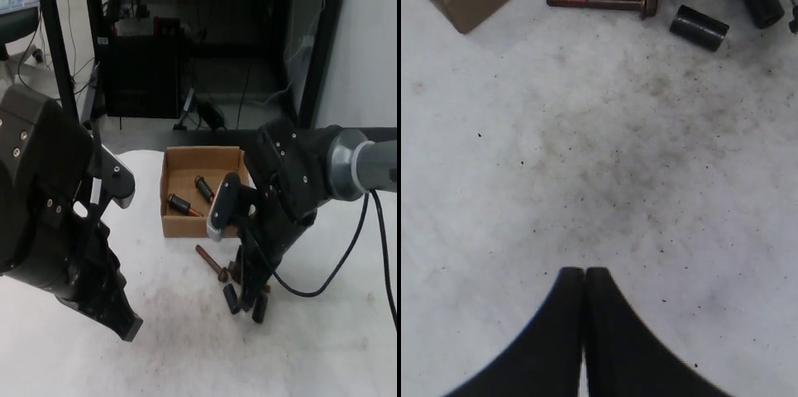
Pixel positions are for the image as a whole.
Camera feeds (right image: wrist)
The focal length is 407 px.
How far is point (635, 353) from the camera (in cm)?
7.4
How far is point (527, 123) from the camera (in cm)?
26.7
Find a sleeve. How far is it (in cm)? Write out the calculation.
Position in the image: (699, 28)
Edges: (675, 17), (723, 39)
Apparent size = √((723 - 675)² + (39 - 17)²) = 53 px
Actual size ≈ 3.3 cm
Depth = focal length · actual size / apparent size = 407 · 3.3 / 53 = 25.3 cm
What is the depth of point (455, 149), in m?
0.266
